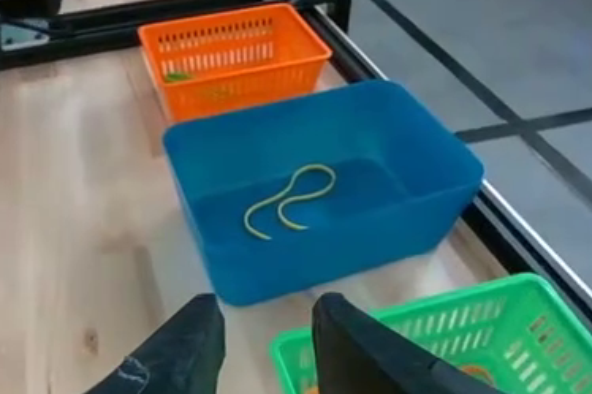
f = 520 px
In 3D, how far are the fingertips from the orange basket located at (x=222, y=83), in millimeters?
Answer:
348 mm
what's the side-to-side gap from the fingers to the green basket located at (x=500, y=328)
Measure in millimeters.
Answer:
144 mm right
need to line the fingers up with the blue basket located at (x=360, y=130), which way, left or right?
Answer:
right
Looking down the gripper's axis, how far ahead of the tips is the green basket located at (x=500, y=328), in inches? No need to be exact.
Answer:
6 in
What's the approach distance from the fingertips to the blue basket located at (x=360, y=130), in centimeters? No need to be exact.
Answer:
32 cm
